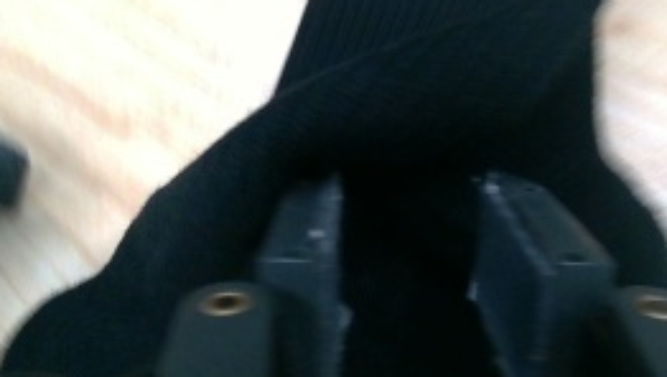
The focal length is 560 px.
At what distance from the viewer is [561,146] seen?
0.349ft

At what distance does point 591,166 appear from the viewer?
10.5 cm

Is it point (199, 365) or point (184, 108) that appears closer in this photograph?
point (199, 365)

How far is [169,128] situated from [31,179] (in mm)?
36

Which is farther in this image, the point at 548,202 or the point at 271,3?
the point at 271,3

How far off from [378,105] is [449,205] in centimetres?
2.3

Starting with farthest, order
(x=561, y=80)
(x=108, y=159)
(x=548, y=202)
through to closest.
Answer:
(x=108, y=159) → (x=561, y=80) → (x=548, y=202)

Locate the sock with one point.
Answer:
[464,19]

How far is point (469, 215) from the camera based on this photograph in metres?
0.100

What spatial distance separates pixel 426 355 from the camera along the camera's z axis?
0.093m

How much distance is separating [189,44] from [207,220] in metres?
0.071

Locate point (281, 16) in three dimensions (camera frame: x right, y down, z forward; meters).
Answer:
(-0.014, -0.046, 0.151)

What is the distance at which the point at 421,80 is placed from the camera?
3.92 inches

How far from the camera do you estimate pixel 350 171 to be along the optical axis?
3.95 inches

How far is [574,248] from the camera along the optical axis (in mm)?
70

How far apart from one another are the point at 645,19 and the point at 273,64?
0.313 ft

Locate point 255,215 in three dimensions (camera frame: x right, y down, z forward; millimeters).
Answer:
(-13, 5, 97)

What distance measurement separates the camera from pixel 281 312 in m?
0.068
